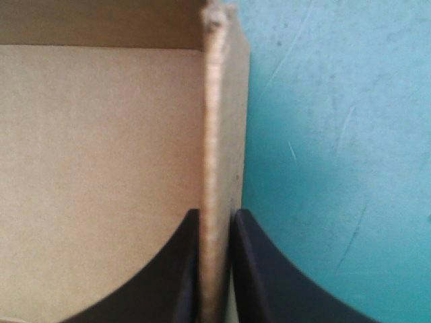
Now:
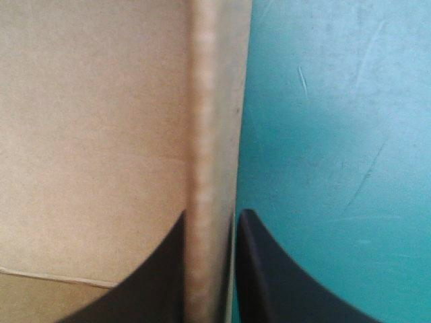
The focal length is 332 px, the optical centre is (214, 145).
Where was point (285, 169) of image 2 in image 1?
[282, 228]
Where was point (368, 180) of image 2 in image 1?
[356, 238]
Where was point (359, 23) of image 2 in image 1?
[335, 108]
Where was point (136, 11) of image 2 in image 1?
[158, 99]
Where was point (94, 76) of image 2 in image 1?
[121, 148]
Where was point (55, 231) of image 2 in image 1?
[76, 285]
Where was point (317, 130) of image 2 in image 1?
[308, 193]
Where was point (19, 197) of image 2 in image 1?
[47, 253]
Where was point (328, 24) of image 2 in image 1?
[310, 108]
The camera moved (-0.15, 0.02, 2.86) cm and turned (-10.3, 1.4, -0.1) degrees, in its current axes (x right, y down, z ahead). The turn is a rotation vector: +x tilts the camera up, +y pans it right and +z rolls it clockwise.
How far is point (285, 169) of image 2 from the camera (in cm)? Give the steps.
Match in image 1: (282, 228)
Lens distortion: small
Corrected for the turn = (282, 228) rotated by (10.3, -1.4, 0.1) degrees = (272, 167)
Disparity in x = 272 - 285 = -13 px
Pixels from centre = 272 - 214 = 58 px
Depth = (focal length · move right - pixels from centre · move ahead) / disparity = (332 · (-0.15) - 58 · 2.86) / (-13) = (-49.8 - 165.88) / (-13) = -215.68 / (-13) = 16.6 cm
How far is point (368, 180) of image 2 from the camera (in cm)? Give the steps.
Match in image 1: (356, 238)
Lens distortion: small
Corrected for the turn = (356, 238) rotated by (10.3, -1.4, 0.1) degrees = (342, 176)
Disparity in x = 342 - 368 = -26 px
Pixels from centre = 342 - 214 = 128 px
Depth = (focal length · move right - pixels from centre · move ahead) / disparity = (332 · (-0.15) - 128 · 2.86) / (-26) = (-49.8 - 366.08) / (-26) = -415.88 / (-26) = 16.0 cm
